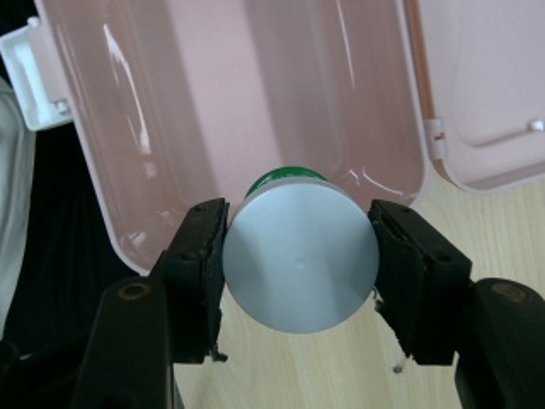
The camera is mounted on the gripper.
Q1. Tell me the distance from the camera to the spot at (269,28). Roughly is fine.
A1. 28 cm

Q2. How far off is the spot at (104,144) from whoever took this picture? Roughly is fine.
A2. 18 cm

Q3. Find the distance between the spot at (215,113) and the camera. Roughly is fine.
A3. 29 cm

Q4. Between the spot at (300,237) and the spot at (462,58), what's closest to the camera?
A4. The spot at (300,237)

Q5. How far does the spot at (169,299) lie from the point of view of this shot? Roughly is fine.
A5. 7 cm

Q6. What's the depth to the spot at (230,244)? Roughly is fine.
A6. 8 cm

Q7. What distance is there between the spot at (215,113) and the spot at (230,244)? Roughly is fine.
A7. 23 cm

